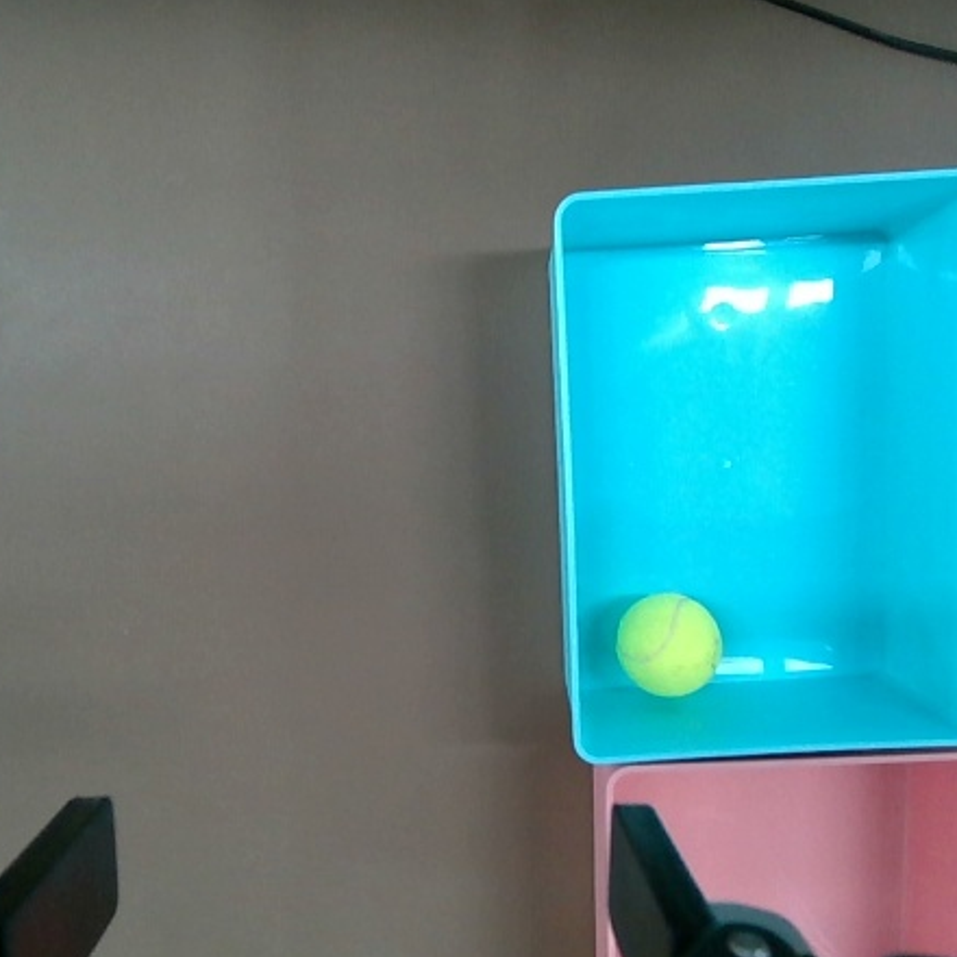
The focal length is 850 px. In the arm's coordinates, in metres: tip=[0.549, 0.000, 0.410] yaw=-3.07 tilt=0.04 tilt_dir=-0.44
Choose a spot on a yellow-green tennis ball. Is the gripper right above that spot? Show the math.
Yellow-green tennis ball: pixel (668, 634)
Spot straight below the gripper: (425, 546)
Offset right in the image ~ 0.153 m
Offset up in the image ~ -0.050 m
Image right, in the arm's axes = (cos(yaw), sin(yaw)) = (cos(-3.07), sin(-3.07)) = (-0.997, -0.072)
Image up, in the arm's axes = (-sin(yaw), cos(yaw)) = (0.072, -0.997)
Move = offset right * image right + offset up * image up = 0.153 * (-0.997, -0.072) + (-0.050) * (0.072, -0.997) = (-0.156, 0.039) m
Target = tip + move = (0.549, 0.000) + (-0.156, 0.039) = (0.393, 0.039) m
Length of the move = sqrt((-0.156)**2 + 0.039**2) = 0.161 m
Lined up (within 0.02 m)? 0.161 >= 0.02, so no
